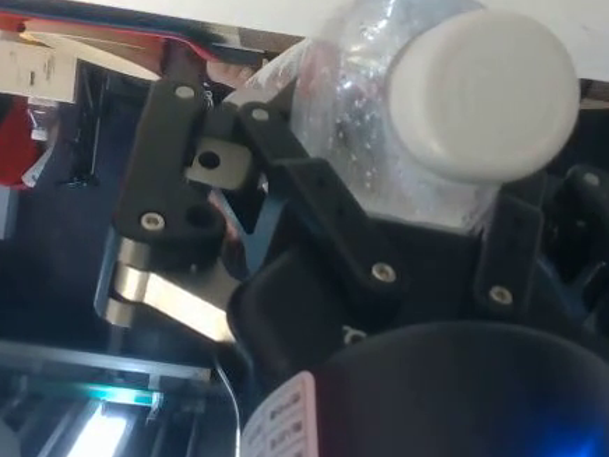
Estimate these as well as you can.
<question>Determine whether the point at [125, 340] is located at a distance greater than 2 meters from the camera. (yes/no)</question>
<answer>Yes.</answer>
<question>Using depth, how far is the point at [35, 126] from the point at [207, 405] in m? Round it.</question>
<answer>Approx. 3.1 meters.</answer>
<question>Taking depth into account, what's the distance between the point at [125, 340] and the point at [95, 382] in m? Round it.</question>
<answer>Approx. 0.3 meters.</answer>
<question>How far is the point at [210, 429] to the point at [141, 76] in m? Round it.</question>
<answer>Approx. 3.3 meters.</answer>
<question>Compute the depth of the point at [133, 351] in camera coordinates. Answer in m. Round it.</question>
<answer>Approx. 4.6 meters.</answer>
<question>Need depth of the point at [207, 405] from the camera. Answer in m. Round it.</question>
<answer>Approx. 4.6 meters.</answer>
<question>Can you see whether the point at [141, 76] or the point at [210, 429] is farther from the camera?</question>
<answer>The point at [210, 429].</answer>
